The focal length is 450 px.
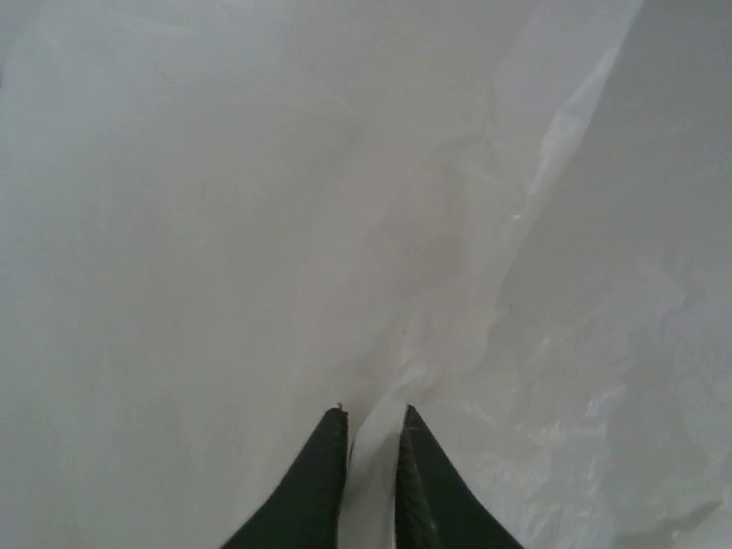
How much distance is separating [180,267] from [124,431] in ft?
0.278

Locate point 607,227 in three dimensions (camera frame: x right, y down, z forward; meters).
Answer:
(0.109, -0.022, 0.199)

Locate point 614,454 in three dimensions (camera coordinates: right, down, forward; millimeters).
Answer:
(96, 68, 170)

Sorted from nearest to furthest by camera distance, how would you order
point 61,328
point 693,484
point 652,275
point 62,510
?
point 693,484 < point 652,275 < point 62,510 < point 61,328

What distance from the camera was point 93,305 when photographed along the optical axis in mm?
238

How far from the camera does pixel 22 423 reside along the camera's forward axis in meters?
0.233

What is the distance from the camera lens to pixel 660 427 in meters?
0.170

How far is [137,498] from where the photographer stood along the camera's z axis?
20.5 centimetres

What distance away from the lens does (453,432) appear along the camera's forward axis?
194mm

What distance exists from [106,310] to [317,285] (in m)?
0.115

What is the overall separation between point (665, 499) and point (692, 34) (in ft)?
0.711

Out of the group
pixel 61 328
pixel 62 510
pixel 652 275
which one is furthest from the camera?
pixel 61 328

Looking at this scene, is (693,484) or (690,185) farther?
(690,185)

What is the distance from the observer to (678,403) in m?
0.171

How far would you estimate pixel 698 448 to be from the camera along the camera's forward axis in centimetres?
16.5

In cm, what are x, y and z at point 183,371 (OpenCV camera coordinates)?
(-8.9, 4.7, 22.1)

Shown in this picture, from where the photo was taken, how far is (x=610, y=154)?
0.210 metres

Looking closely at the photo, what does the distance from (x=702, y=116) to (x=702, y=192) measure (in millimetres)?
40

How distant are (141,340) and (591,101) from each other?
0.837 ft

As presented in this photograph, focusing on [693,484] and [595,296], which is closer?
[693,484]

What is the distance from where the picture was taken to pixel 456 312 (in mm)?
208

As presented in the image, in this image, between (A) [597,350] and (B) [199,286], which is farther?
(B) [199,286]

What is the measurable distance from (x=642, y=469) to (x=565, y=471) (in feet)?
0.089
